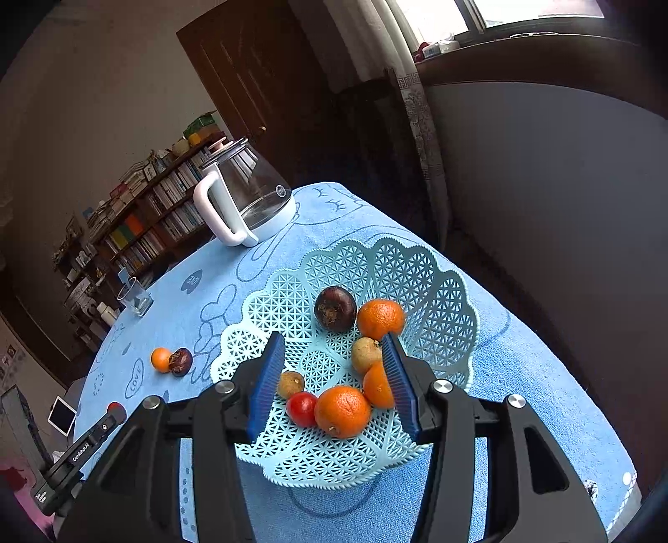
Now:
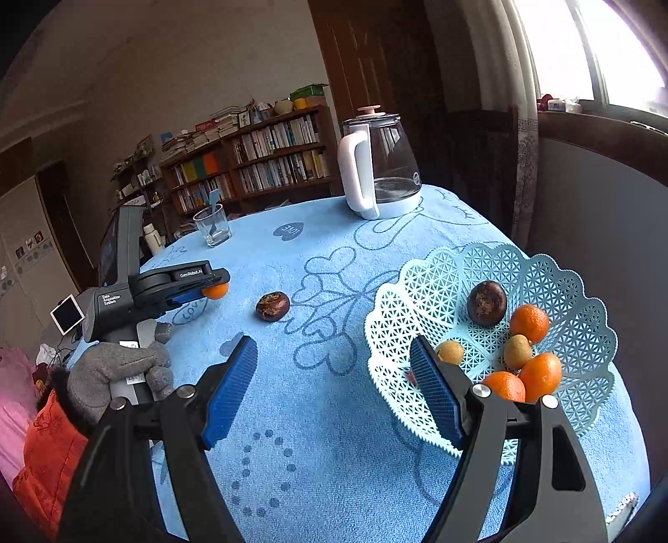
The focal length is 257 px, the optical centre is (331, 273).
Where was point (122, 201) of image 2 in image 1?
[70, 288]
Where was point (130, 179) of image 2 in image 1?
[71, 264]
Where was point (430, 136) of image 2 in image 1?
[327, 124]
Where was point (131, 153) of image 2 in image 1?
[63, 239]
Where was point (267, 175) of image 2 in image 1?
[188, 216]
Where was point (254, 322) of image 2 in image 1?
[173, 380]
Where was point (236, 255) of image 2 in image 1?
[155, 322]
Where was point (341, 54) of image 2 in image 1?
[220, 76]
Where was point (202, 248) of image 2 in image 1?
[135, 320]
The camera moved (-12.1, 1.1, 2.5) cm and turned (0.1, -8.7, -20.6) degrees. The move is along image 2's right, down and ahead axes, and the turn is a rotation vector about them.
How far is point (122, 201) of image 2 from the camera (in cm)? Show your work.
Same point in image 1: (70, 288)
Lens distortion: too large to triangulate
Depth ≈ 227.2 cm
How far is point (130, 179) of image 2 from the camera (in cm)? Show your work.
Same point in image 1: (71, 264)
Lens distortion: too large to triangulate
Depth ≈ 219.6 cm
